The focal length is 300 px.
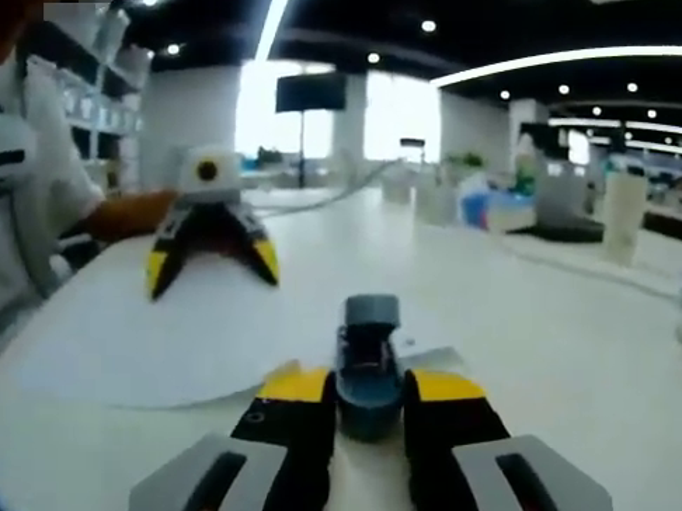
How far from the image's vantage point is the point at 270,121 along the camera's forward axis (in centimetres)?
412.7

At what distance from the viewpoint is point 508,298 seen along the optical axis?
9.06 inches

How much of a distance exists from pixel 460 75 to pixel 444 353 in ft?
18.26

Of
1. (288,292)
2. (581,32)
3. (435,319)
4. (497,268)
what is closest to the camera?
(435,319)

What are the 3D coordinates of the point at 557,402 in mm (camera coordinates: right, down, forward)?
(107, 78, 109)

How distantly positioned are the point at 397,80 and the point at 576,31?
317.2 centimetres

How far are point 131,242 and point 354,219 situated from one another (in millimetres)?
398

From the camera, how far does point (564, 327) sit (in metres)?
0.17

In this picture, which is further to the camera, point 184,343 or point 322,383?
point 184,343

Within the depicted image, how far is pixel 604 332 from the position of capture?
156mm

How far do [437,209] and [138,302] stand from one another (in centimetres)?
50.4

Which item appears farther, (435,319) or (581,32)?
(581,32)

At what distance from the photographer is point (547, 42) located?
99.18 inches

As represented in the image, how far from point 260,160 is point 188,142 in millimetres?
1588

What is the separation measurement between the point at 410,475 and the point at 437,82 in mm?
5941

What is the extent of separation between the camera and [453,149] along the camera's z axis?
5.01m

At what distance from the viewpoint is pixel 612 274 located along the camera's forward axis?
25.4 centimetres

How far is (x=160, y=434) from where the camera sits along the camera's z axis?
9.7 centimetres

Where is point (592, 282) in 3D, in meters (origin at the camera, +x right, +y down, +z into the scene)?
(0.275, 0.036, 0.242)

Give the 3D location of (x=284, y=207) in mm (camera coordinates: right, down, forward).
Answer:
(-129, -108, 662)

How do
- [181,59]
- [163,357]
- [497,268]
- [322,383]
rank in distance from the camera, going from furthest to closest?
[181,59]
[497,268]
[163,357]
[322,383]

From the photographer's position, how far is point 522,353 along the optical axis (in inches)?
6.09

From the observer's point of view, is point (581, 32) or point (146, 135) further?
point (146, 135)
